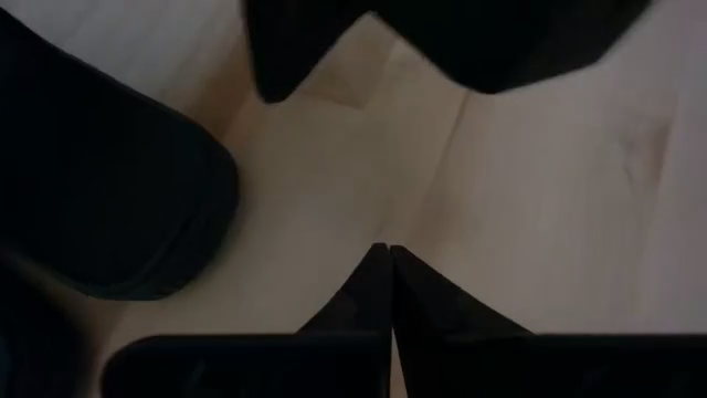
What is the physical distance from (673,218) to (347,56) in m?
0.172

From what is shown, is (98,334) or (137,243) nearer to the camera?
(137,243)

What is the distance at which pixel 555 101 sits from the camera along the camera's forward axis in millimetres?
174

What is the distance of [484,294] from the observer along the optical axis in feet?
0.490

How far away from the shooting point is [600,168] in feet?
0.526

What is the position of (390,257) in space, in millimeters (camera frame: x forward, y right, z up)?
(96, 9, -15)

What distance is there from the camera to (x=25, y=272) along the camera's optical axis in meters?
0.171

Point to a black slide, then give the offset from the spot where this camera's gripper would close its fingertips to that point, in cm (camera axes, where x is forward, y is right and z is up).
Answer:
(111, 189), offset (4.6, -11.8, 2.5)

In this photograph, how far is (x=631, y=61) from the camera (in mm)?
176

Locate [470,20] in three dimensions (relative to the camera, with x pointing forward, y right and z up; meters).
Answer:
(0.056, 0.018, 0.029)

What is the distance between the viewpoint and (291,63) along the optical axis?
0.136 m

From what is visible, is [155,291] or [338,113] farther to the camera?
[338,113]

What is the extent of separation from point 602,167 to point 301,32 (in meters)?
0.142

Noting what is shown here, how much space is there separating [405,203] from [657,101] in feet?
0.423

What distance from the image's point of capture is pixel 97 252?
0.480 ft

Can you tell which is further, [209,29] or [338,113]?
[209,29]

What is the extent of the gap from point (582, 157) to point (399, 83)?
96 mm

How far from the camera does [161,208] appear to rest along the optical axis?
0.479 ft
